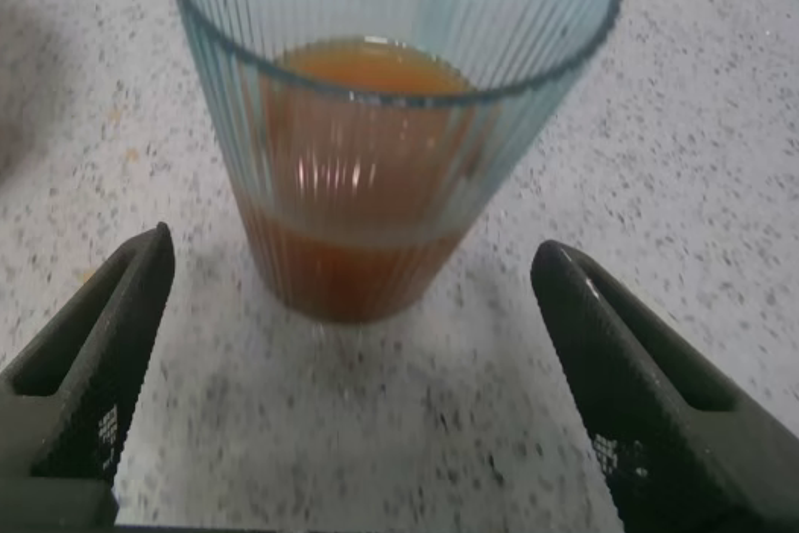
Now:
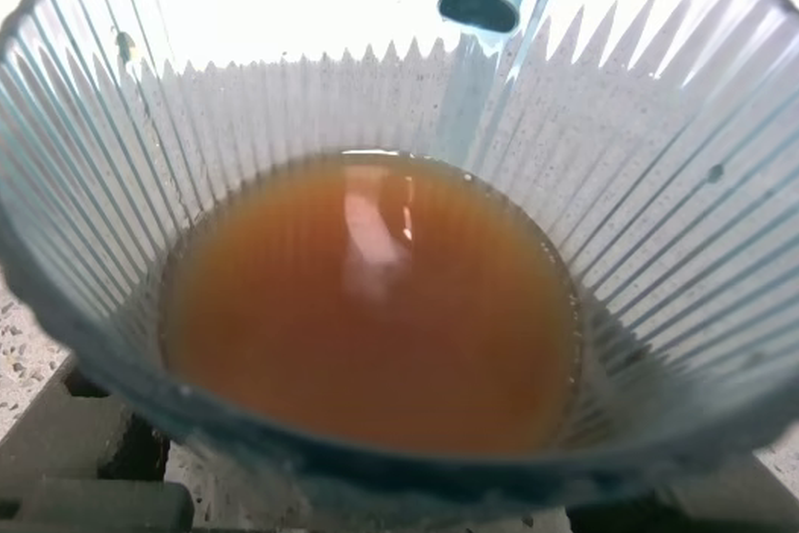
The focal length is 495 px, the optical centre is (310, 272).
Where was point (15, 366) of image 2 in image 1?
[97, 189]
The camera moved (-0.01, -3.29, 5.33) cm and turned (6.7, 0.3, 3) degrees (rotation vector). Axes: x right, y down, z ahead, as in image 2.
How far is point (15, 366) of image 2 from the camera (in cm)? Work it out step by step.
In image 1: (97, 189)
Lens distortion: small
Corrected for the turn = (97, 189) rotated by (-6.7, -0.3, -3) degrees = (94, 259)
Disparity in y = 259 - 366 = -107 px
Pixels from centre = 259 - 272 = -13 px
Depth = (focal length · move down - pixels from centre · move ahead) / disparity = (495 · (-3.29) - (-13) · 5.33) / (-107) = (-1628.55 - (-69.29)) / (-107) = -1559.26 / (-107) = 14.6 cm
